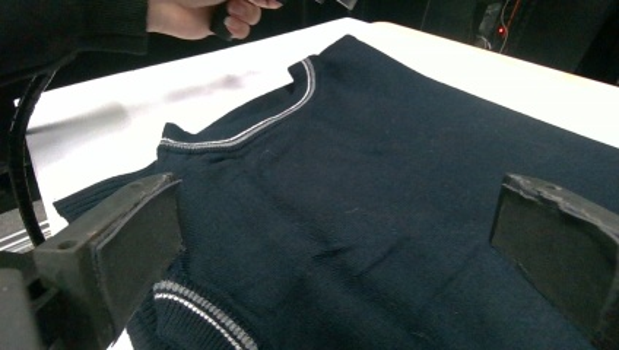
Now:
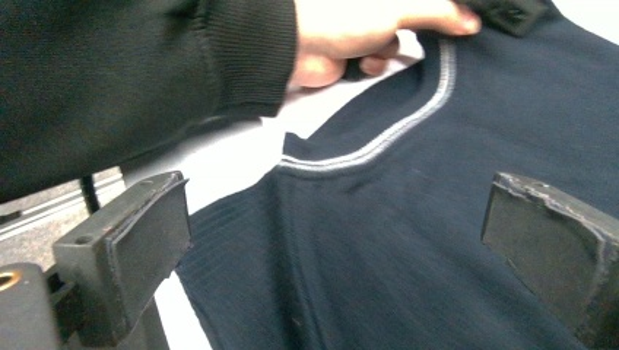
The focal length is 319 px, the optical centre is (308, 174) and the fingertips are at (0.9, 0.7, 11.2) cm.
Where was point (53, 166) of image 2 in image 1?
out of view
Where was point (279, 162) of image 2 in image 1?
[160, 142]
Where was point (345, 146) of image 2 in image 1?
[217, 135]
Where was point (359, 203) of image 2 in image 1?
[217, 168]
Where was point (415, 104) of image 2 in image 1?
[279, 108]
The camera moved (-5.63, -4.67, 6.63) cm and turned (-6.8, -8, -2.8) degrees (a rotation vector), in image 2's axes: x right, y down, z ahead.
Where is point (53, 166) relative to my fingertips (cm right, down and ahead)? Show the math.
In image 1: out of view, so can't triangulate
Depth by eye ≈ 16.0 cm
Right of the camera ≈ -13.0 cm
Down from the camera ≈ -0.4 cm
From the fingertips = (right, down, depth) − fingertips = (-13.0, -0.4, 16.0) − (0.9, 0.7, 11.2) = (-13.9, -1.1, 4.8) cm
Is that point where the fingertips would close? no
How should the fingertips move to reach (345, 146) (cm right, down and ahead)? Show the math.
In image 1: (217, 135)
Lens distortion: small
With the camera's turn undone = (217, 135) rotated by (6.8, 8, 2.8) degrees = (265, 94)
Shift in x = 265 − 345 = -80 px
Pixels from centre = 265 − 308 = -43 px
Depth = (focal length × move right − pixels from centre × move ahead) / shift = (319 × (-5.63) − (-43) × 6.63) / (-80) = (-1795.97 − (-285.09)) / (-80) = -1510.88 / (-80) = 18.9 cm
Right of the camera = (x − centre x) × depth / focal length = (345 − 308) × 18.9 / 319 = 2.2 cm
Down from the camera = (y − centre y) × depth / focal length = (146 − 174) × 18.9 / 319 = -1.7 cm
From the fingertips = (right, down, depth) − fingertips = (2.2, -1.7, 18.9) − (0.9, 0.7, 11.2) = (1.3, -2.4, 7.7) cm
Is that point where the fingertips would close? no
